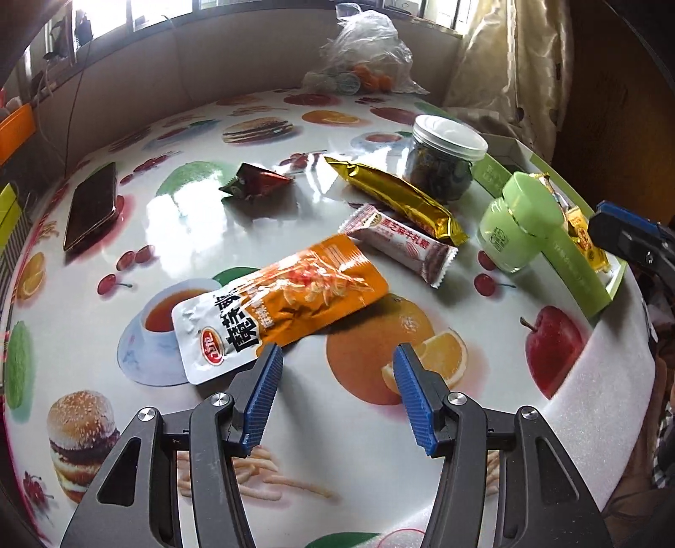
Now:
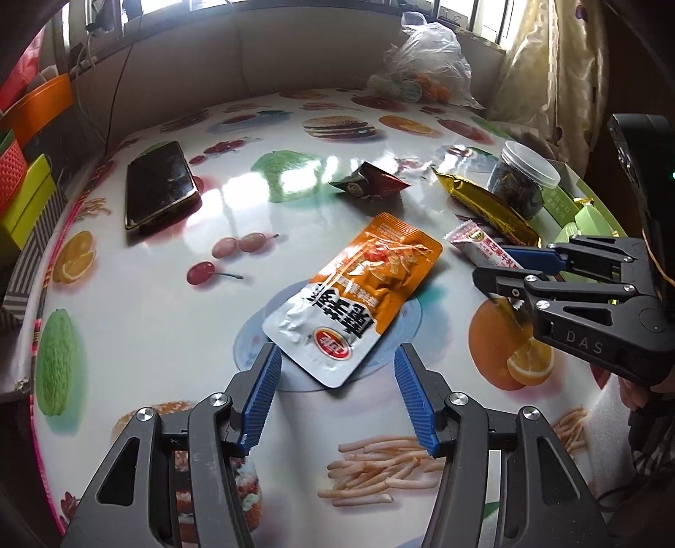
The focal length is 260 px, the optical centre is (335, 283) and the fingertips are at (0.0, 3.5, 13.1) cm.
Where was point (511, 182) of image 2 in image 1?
[426, 159]
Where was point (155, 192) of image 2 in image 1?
[86, 214]
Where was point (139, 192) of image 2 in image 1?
[76, 215]
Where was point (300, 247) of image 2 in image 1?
[178, 254]
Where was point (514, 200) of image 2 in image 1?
[432, 178]
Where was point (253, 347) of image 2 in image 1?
[130, 346]
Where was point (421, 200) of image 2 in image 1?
[315, 193]
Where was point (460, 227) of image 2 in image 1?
[355, 214]
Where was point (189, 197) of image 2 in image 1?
[108, 217]
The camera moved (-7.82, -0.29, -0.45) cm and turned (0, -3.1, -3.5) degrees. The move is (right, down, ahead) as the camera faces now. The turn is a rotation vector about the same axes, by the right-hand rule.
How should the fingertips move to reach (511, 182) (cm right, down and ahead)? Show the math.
Same point in image 1: (426, 159)
Lens distortion: too large to triangulate
Depth: about 19.6 cm
Right of the camera: about 17.2 cm
Down from the camera: about -9.8 cm
Offset = (right, down, depth) - fingertips = (17.2, -9.8, 19.6) - (0.0, 3.5, 13.1) = (17.2, -13.3, 6.5) cm
Would the fingertips close on that exact spot? no
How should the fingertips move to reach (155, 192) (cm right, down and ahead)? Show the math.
Same point in image 1: (86, 214)
Lens distortion: too large to triangulate
Depth: about 18.9 cm
Right of the camera: about -16.7 cm
Down from the camera: about -8.4 cm
Offset = (right, down, depth) - fingertips = (-16.7, -8.4, 18.9) - (0.0, 3.5, 13.1) = (-16.7, -11.9, 5.8) cm
Would the fingertips close on that exact spot? no
